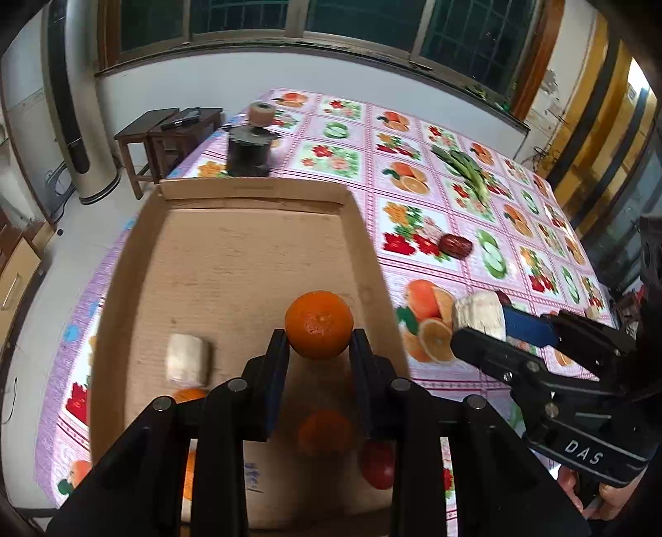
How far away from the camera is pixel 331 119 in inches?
18.49

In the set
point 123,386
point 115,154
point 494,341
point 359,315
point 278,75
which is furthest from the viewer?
point 115,154

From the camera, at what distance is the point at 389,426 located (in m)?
0.066

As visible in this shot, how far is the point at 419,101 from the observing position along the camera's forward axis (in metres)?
1.064

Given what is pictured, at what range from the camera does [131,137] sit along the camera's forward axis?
88.5 cm

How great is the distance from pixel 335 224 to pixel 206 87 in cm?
142.8

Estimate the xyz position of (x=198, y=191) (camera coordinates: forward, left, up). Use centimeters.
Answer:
(22.5, 13.4, 7.9)

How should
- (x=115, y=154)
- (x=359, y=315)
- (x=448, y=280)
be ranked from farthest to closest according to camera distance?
1. (x=115, y=154)
2. (x=448, y=280)
3. (x=359, y=315)

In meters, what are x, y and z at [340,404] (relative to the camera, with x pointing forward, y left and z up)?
(0.163, -0.008, -0.097)

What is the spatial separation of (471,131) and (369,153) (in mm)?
1182

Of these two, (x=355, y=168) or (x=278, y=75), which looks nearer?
(x=355, y=168)

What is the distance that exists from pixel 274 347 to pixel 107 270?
0.693ft

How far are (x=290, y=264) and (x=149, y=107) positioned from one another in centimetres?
175.3

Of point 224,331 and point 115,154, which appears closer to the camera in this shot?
point 224,331

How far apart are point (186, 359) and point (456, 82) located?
1557 millimetres

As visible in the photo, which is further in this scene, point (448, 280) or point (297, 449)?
point (448, 280)

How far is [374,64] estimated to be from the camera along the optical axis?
0.940 meters

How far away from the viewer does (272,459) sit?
5.06 inches

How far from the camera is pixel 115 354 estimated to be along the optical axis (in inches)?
4.95

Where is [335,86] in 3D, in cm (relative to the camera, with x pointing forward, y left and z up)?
(105.9, -3.8, 93.0)

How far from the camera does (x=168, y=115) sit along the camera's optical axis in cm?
102.5

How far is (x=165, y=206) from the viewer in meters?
0.224
